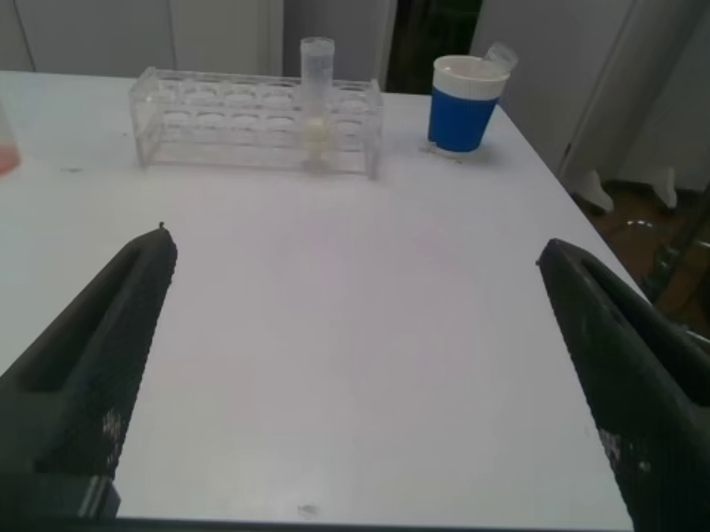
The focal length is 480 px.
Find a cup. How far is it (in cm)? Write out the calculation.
Position in the image: (471, 79)
Opposite edges: (465, 150), (472, 56)
Apparent span = √((472 − 465)² + (150 − 56)²) = 94 px
Real span ≈ 10.0 cm
Depth = focal length × real span / apparent span = 480 × 10.0 / 94 = 51.1 cm
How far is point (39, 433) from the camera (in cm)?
6.7
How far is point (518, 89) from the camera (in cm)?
153.0
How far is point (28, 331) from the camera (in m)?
0.311
